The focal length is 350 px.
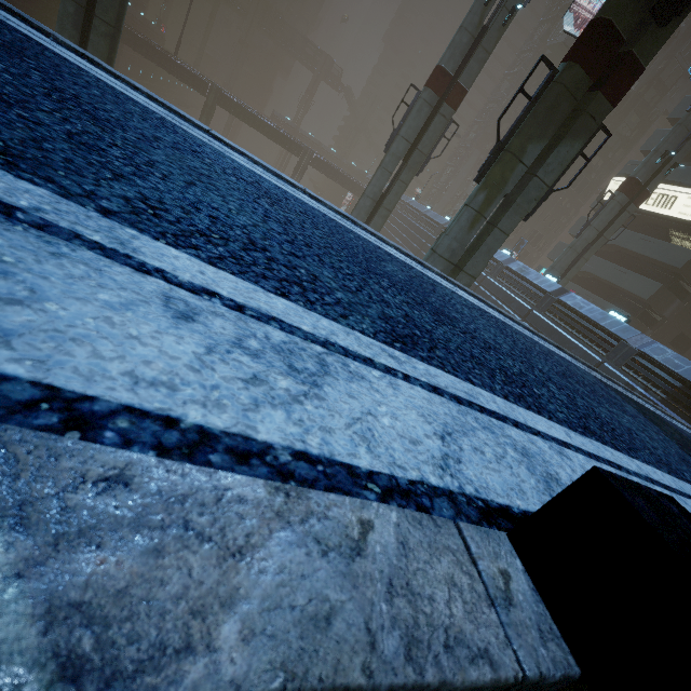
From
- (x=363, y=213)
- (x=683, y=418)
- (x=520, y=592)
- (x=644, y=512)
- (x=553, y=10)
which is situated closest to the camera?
(x=644, y=512)

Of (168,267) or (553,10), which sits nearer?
(168,267)

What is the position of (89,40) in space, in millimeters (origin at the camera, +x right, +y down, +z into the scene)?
(-11284, -13422, 15203)

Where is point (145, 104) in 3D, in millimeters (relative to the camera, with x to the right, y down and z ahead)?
(-1817, -2189, 3135)

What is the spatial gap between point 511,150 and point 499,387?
11375mm

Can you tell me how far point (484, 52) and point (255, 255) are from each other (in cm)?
2335

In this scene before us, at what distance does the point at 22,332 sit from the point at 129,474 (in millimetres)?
375

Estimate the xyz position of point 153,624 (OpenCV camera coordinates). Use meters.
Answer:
(-0.21, 0.30, 0.38)

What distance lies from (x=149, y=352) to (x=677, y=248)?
1521 inches

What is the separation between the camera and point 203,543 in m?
0.47

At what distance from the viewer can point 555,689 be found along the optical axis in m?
0.66

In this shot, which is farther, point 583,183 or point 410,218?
point 583,183

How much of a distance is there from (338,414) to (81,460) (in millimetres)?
584

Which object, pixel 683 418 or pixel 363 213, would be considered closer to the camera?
pixel 683 418

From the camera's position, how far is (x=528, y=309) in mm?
23250

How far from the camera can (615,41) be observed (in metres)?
9.41

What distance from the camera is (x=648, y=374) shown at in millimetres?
16562

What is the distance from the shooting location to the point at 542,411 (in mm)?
2111

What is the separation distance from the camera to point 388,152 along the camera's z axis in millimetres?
19859

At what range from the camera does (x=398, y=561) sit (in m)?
0.62

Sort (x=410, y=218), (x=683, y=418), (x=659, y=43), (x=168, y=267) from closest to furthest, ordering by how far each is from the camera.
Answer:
(x=168, y=267) → (x=659, y=43) → (x=683, y=418) → (x=410, y=218)

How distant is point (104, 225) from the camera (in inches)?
40.9

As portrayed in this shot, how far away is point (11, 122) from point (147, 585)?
170cm
